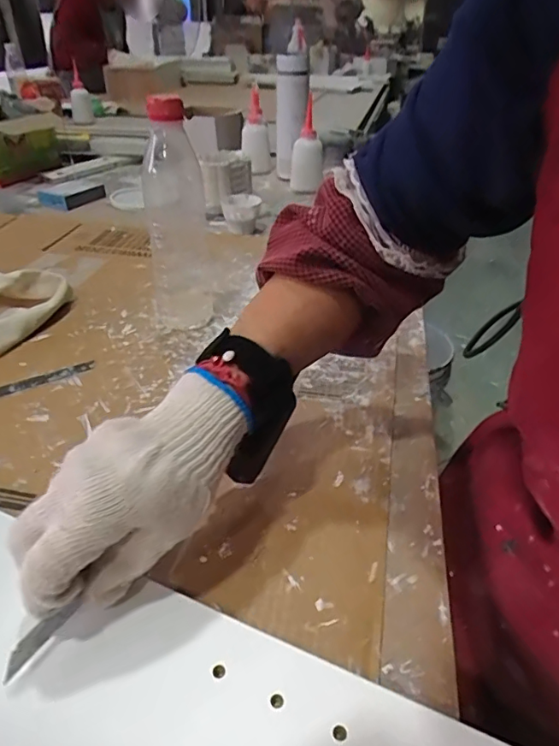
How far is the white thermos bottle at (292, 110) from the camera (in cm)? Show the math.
Edges: (298, 19), (286, 180)
True span ~ 33.0 cm
Span in pixels = sqrt((298 - 286)**2 + (180 - 19)**2) = 161 px
Focal length ~ 520 px
Distance from the camera = focal length * true span / span in pixels = 520 * 33.0 / 161 = 106.6 cm
